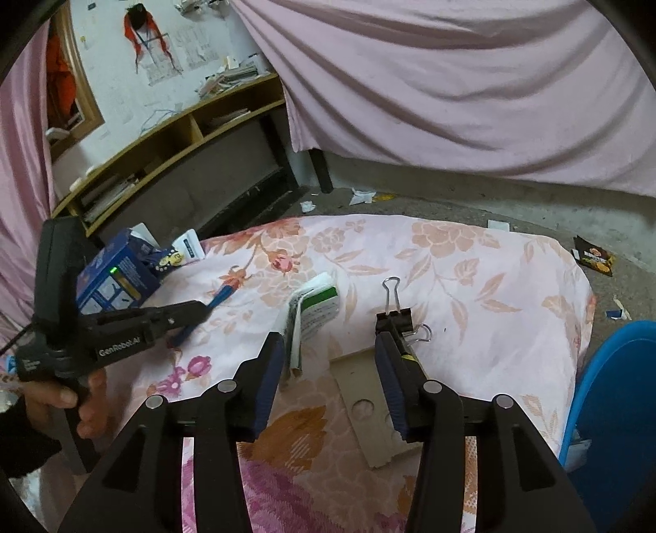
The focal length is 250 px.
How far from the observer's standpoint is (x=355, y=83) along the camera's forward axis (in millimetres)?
717

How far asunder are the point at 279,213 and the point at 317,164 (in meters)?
0.34

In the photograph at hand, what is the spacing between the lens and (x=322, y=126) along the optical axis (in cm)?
93.5

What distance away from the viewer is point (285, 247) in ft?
0.83

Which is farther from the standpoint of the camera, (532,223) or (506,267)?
(532,223)

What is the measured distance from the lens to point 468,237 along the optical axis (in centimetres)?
17.8

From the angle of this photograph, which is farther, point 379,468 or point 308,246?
point 308,246

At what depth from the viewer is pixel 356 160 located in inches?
44.45

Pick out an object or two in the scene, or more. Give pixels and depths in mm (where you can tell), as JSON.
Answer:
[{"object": "wrapper", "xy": [594, 256]}, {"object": "blue bin", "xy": [618, 397]}, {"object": "black binder clip", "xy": [395, 313], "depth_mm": 168}, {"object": "floor", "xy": [449, 208], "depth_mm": 968}]

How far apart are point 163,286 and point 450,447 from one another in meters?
0.32

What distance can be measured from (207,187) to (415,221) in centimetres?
120.6

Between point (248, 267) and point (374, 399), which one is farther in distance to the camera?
point (248, 267)

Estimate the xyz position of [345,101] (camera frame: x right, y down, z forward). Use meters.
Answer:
(0.075, -0.646, 0.790)

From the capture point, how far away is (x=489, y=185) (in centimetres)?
80.0

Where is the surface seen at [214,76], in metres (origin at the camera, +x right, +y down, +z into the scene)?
(-0.493, -0.871, 0.781)

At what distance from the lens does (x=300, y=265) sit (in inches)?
9.17

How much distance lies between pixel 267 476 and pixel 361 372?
0.09m

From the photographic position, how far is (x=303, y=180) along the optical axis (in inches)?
57.15
